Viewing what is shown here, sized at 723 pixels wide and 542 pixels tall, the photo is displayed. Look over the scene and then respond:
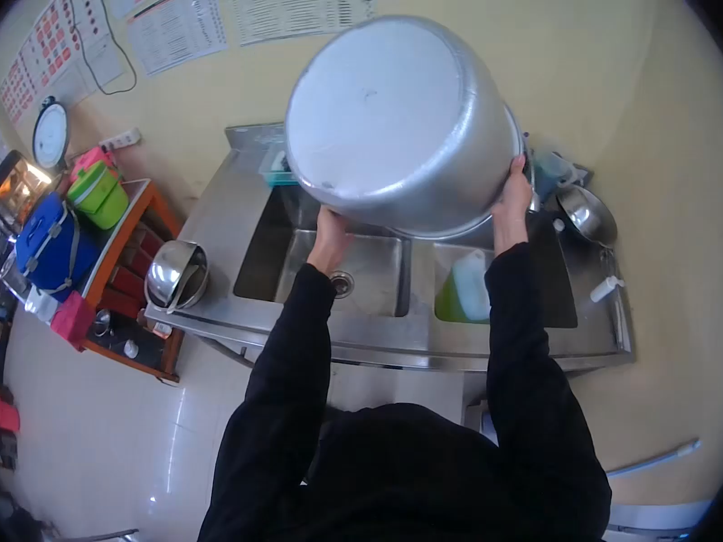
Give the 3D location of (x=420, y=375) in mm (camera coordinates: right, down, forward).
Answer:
(281, 493, 1234)

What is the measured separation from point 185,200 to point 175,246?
958mm

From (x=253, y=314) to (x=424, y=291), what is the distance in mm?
438

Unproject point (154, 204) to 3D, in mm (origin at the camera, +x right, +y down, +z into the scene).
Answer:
(-957, -308, 1008)

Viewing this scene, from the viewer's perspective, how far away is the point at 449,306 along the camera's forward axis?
0.804m

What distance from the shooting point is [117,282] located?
44.00 inches

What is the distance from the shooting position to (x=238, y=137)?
0.880 metres

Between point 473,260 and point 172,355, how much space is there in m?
1.567

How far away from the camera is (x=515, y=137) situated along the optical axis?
0.380 meters

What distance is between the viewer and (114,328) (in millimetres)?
1256

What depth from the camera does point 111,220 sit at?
78.2cm

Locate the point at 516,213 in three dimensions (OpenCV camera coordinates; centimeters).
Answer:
(22.6, -8.2, 35.6)

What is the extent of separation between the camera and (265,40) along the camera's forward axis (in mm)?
586

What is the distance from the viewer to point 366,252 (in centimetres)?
105.5

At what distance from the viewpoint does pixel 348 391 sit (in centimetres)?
133.2

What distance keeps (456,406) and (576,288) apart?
795 mm
